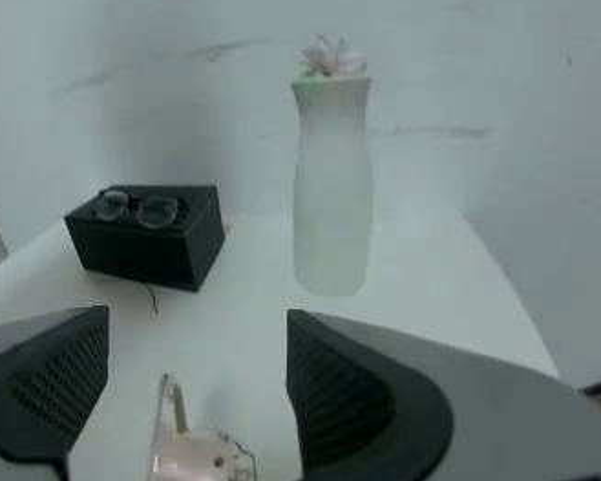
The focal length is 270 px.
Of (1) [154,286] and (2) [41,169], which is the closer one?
(1) [154,286]

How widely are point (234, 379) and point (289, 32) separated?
424mm

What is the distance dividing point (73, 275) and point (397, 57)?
56.4 centimetres

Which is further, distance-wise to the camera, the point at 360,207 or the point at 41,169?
the point at 41,169

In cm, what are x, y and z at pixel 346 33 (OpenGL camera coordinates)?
(8.4, 27.3, -33.0)

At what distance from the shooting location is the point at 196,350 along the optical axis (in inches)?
10.27

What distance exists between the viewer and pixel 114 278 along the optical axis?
32.2cm

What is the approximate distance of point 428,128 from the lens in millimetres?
395

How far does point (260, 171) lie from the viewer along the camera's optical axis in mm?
430

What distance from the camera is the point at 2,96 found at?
1.135 feet

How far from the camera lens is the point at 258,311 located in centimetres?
30.7

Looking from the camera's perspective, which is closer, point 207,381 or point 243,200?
point 207,381

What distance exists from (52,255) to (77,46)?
15.89 inches

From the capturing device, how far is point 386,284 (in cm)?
34.6

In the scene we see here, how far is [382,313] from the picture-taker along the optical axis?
31.2 cm

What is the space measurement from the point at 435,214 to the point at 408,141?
124 millimetres

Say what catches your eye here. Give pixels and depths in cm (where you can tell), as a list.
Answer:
- white table (209,315): 29.7 cm
- flower (333,59): 20.8 cm
- small metal clip (181,480)

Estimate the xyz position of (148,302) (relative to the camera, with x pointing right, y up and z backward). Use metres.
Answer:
(-0.174, -0.083, -0.300)
